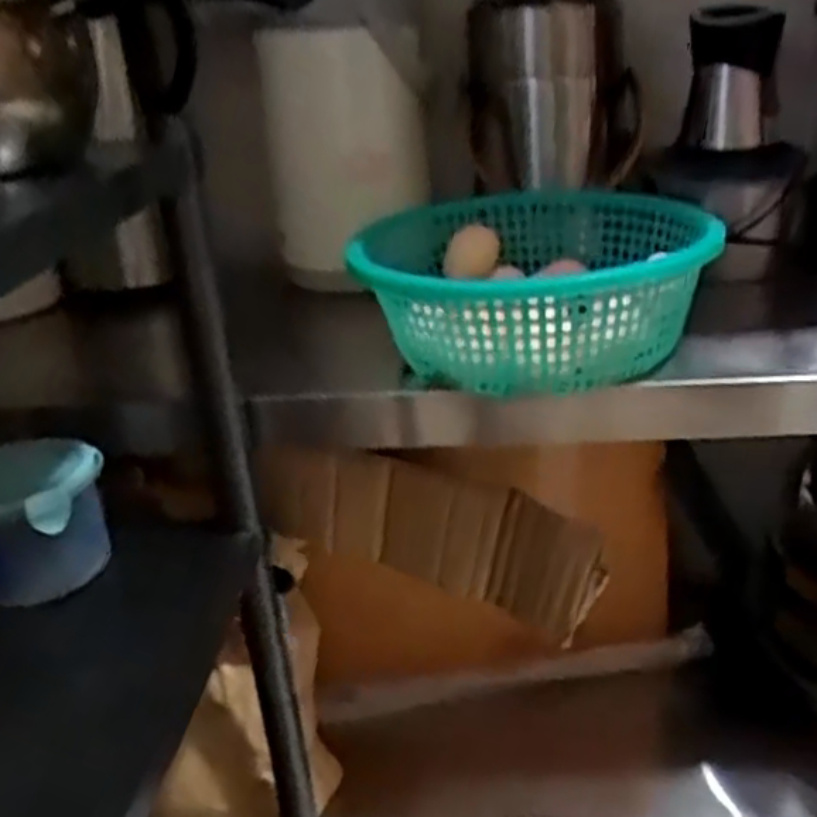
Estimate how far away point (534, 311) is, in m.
0.717
